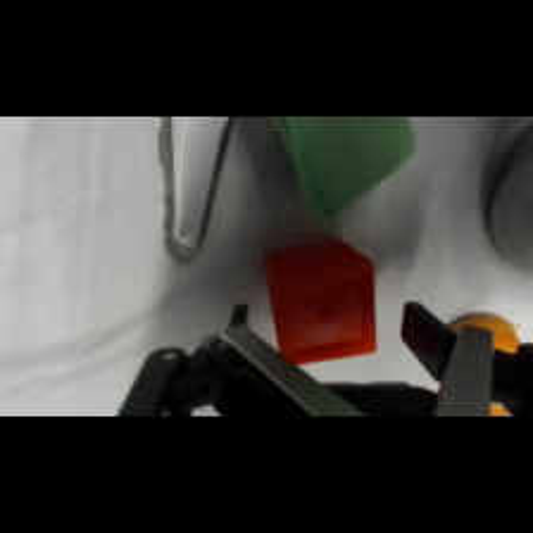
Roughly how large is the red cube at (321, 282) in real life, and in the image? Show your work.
Physical size ~ 7.2 cm
Edges: (315, 242), (332, 358)
Size in pixels = sqrt((332 - 315)**2 + (358 - 242)**2) = 117 px
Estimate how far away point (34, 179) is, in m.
0.171
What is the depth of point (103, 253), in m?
0.188
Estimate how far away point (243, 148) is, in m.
0.174
